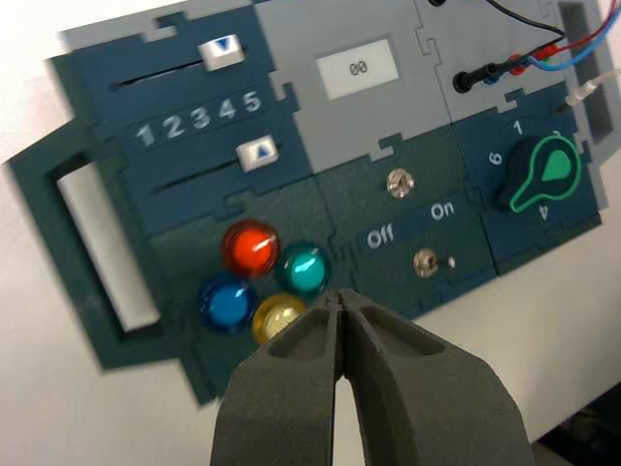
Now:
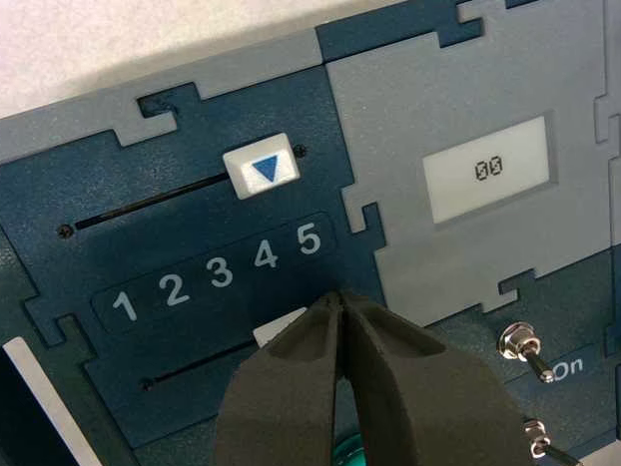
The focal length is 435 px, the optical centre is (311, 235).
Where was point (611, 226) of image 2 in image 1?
[447, 108]
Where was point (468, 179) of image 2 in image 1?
[346, 73]
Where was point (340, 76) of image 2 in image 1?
[262, 11]
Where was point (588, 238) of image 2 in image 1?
[433, 115]
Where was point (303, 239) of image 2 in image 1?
[248, 102]
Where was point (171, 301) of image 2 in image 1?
[172, 134]
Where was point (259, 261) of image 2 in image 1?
[222, 113]
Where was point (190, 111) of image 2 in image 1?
[182, 26]
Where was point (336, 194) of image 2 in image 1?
[266, 76]
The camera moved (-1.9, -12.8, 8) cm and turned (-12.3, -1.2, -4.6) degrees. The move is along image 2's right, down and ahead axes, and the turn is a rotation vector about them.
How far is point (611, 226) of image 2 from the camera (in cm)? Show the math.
In image 1: (447, 108)
Lens distortion: small
With the camera's turn undone = (447, 108) rotated by (12.3, 1.2, 4.6) degrees = (485, 10)
Disparity in y = 10 - 226 = -216 px
Pixels from centre = 10 - 235 = -225 px
Depth = (focal length * move down - pixels from centre * move ahead) / disparity = (435 * (-12.8) - (-225) * 8) / (-216) = (-5568 - (-1800)) / (-216) = -3768 / (-216) = 17.4 cm
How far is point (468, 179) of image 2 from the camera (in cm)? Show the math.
In image 1: (346, 73)
Lens distortion: small
With the camera's turn undone = (346, 73) rotated by (12.3, 1.2, 4.6) degrees = (378, -41)
Disparity in y = -41 - 179 = -220 px
Pixels from centre = -41 - 235 = -276 px
Depth = (focal length * move down - pixels from centre * move ahead) / disparity = (435 * (-12.8) - (-276) * 8) / (-220) = (-5568 - (-2208)) / (-220) = -3360 / (-220) = 15.3 cm
